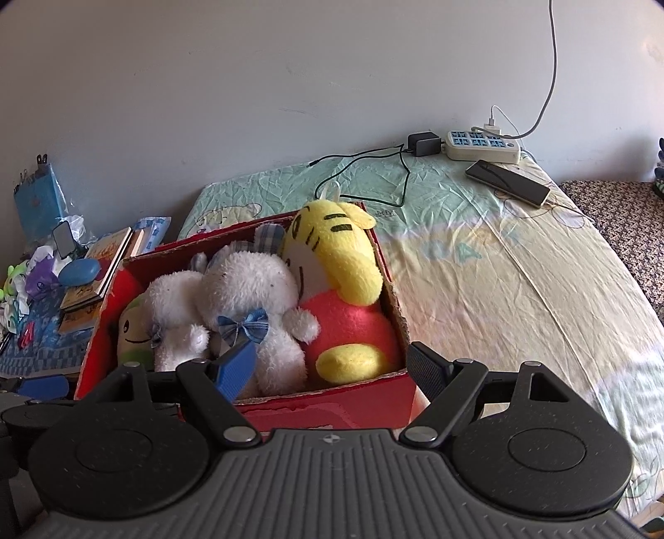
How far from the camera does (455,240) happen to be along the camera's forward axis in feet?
1.415

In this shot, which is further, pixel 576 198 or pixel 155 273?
pixel 576 198

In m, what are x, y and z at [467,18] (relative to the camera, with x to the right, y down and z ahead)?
(0.285, -0.531, 0.451)

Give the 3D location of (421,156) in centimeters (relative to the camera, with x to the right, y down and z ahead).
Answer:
(18.9, -24.2, 61.8)

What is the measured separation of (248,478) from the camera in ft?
0.144

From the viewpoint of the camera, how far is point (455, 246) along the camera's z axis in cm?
42.3

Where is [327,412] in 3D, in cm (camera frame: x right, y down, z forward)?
(-0.4, 10.2, 20.4)

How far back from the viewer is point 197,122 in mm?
588

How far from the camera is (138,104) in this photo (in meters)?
0.527

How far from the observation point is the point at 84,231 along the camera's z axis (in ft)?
2.204

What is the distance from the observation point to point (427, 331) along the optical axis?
340mm

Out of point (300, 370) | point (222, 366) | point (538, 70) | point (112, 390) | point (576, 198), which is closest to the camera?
point (112, 390)

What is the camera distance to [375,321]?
220 mm

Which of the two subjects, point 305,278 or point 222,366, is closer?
point 222,366

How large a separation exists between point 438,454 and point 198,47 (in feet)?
2.312

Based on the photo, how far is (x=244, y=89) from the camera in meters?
0.552

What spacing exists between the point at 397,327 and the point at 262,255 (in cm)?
11.3

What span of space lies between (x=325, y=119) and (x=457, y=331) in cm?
51.1

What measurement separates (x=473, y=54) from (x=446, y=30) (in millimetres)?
83

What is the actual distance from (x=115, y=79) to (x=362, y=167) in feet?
1.992

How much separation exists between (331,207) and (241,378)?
16.8cm

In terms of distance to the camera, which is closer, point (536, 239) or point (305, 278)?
point (305, 278)

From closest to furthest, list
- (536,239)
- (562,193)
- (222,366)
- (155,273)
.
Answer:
(222,366) < (155,273) < (536,239) < (562,193)
